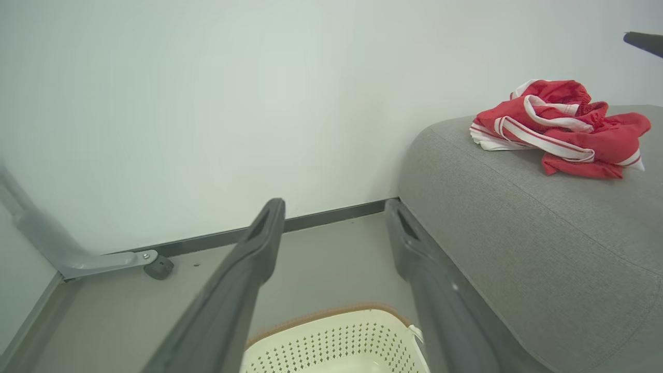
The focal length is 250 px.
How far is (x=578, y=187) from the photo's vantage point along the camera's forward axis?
39.1cm

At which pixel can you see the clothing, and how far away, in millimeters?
[559, 130], 422 millimeters

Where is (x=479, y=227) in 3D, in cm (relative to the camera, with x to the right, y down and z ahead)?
(28.7, 5.7, 48.6)

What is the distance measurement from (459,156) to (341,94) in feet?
0.99

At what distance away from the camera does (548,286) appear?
376 mm

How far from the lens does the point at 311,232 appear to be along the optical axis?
79.1 centimetres

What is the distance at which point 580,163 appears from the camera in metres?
0.40

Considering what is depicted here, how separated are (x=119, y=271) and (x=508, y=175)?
952 millimetres

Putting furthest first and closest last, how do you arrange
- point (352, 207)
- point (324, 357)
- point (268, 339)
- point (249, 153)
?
1. point (352, 207)
2. point (249, 153)
3. point (324, 357)
4. point (268, 339)

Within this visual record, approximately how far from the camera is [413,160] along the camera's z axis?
669mm

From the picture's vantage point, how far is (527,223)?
405 millimetres

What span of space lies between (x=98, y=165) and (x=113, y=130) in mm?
90

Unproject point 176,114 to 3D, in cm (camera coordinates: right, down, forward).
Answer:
(-32.5, -17.4, 50.6)

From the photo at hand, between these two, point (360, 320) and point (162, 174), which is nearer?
point (360, 320)

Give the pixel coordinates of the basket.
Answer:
(336, 342)

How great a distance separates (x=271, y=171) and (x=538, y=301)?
60.6 centimetres

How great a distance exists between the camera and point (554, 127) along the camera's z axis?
429 millimetres

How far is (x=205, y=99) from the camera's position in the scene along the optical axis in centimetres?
50.7

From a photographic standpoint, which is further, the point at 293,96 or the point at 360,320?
the point at 293,96

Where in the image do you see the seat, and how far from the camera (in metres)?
[517,232], 0.418 metres
